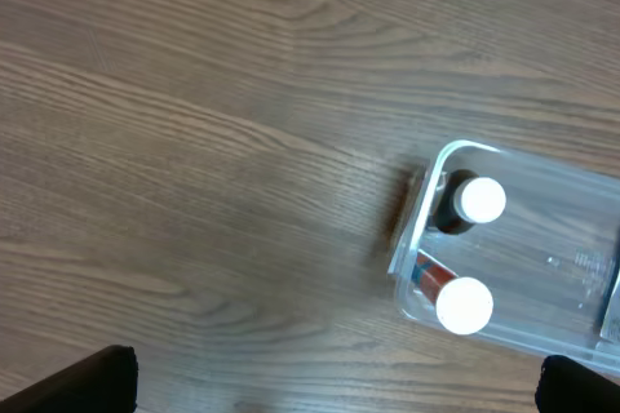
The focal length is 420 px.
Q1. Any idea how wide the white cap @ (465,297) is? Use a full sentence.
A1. The breadth of the white cap @ (465,297) is about 3.4 cm.

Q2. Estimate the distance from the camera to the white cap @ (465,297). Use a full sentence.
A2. The white cap @ (465,297) sits 24.9 cm from the camera.

